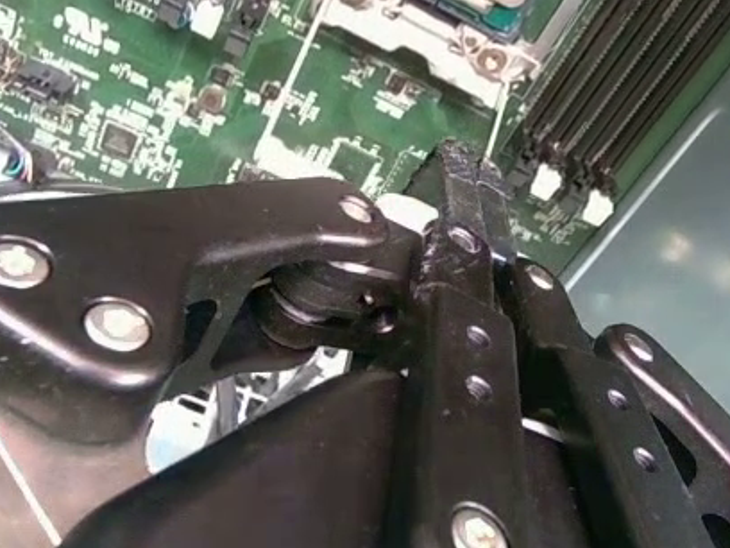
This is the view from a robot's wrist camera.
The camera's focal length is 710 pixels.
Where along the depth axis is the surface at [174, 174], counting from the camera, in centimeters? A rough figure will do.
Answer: 25 cm
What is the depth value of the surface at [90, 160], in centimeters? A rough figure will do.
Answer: 25 cm
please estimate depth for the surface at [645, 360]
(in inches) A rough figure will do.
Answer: 4 in
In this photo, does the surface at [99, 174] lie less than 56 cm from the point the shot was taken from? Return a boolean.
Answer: true
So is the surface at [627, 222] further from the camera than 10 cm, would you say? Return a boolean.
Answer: true
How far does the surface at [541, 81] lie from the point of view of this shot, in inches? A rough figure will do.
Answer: 9 in
